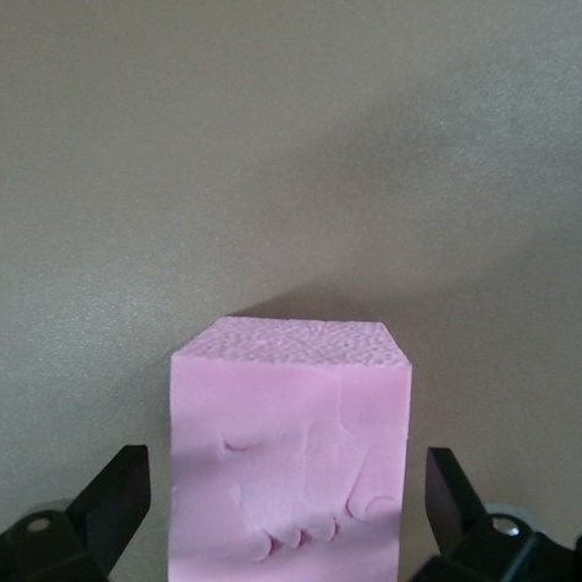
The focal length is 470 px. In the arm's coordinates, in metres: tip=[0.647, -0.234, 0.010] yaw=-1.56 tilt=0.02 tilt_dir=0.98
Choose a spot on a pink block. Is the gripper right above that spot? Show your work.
Pink block: pixel (290, 411)
Where the gripper would land: (287, 473)
Gap right in the picture ≈ 0.005 m
Gap up in the picture ≈ 0.038 m
Picture right, in the arm's axes = (cos(yaw), sin(yaw)) = (cos(-1.56), sin(-1.56)) = (0.011, -1.000)
Picture up, in the arm's axes = (-sin(yaw), cos(yaw)) = (1.000, 0.011)
Move = gap right × picture right + gap up × picture up = 0.005 × (0.011, -1.000) + 0.038 × (1.000, 0.011) = (0.038, -0.005) m
Goal = tip + move = (0.647, -0.234) + (0.038, -0.005) = (0.685, -0.239) m
Length of the move = √(0.038² + (-0.005)²) = 0.038 m
Lined up (within 0.02 m)? 0.038 ≥ 0.02, so no
